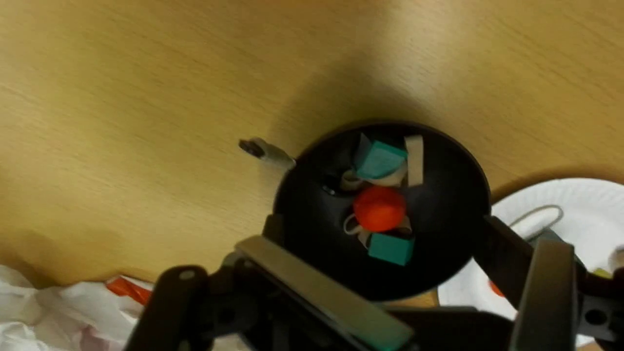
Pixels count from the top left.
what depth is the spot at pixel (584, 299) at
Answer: Looks like 91 millimetres.
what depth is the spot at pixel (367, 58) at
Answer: Looks like 291 millimetres.
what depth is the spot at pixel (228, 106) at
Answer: Looks like 312 millimetres.
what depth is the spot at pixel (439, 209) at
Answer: Looks like 333 millimetres.
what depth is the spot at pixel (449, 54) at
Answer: Looks like 288 millimetres.
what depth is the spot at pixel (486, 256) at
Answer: Looks like 152 millimetres.
